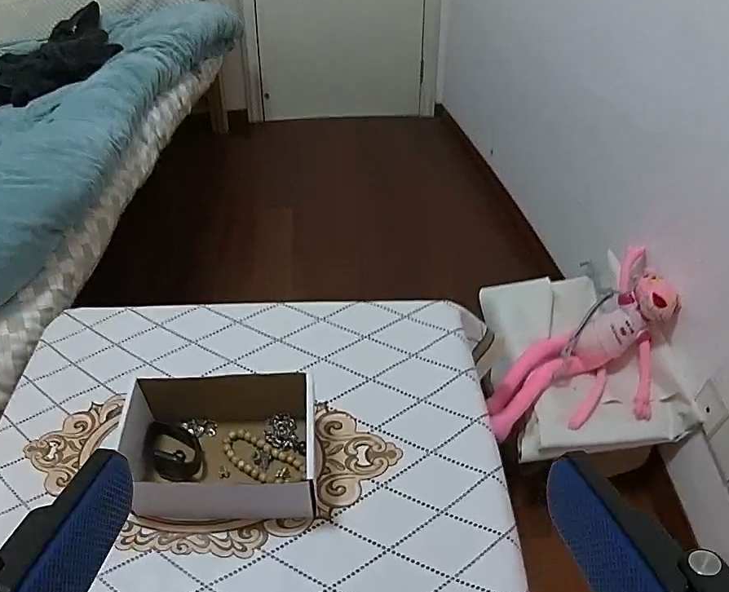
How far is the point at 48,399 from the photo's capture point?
50.6cm

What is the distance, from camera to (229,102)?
2254 millimetres

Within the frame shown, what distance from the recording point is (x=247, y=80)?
2.193 metres

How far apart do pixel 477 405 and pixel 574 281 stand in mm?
624

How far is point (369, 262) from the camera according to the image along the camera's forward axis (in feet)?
4.853

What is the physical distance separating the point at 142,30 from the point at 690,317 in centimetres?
184.9

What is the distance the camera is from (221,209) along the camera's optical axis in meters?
1.694

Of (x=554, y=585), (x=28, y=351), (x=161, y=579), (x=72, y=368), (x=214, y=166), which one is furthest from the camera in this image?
(x=214, y=166)

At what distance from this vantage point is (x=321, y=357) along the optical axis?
580 millimetres

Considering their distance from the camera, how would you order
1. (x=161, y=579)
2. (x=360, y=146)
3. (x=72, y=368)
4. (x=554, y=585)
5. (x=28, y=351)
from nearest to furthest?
(x=161, y=579) < (x=72, y=368) < (x=28, y=351) < (x=554, y=585) < (x=360, y=146)

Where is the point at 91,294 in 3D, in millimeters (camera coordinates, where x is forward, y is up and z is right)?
(1334, 8, -805)

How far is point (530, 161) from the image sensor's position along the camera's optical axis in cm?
144.9

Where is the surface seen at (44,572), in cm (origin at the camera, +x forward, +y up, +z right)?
(6.2, -4.6, -5.3)

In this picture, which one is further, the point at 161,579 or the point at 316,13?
the point at 316,13

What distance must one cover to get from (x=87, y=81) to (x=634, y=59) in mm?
1287

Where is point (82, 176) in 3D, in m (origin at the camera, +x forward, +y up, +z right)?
(0.763, 0.213, -0.488)

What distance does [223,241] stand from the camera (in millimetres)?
1541

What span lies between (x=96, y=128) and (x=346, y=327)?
2.267 ft

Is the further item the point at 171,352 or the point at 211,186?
the point at 211,186

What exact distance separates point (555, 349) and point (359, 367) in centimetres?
50.3

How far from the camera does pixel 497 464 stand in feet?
1.548

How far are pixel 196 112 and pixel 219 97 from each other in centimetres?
21.1

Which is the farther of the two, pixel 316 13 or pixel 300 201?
pixel 316 13
